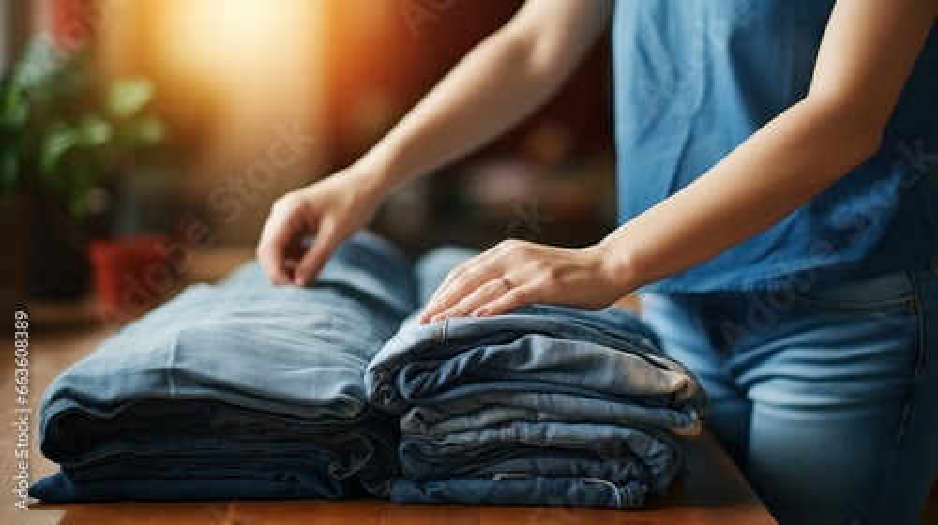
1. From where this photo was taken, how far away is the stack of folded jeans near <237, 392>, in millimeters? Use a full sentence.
The stack of folded jeans near <237, 392> is at a depth of 1780 millimeters.
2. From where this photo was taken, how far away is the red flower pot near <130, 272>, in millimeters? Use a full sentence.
The red flower pot near <130, 272> is at a depth of 2786 millimeters.
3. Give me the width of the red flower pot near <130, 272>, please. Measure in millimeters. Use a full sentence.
Measured across, the red flower pot near <130, 272> comes to 117 millimeters.
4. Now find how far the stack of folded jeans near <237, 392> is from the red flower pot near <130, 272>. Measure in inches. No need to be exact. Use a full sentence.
The stack of folded jeans near <237, 392> lies at a distance from the red flower pot near <130, 272> of about 41 inches.
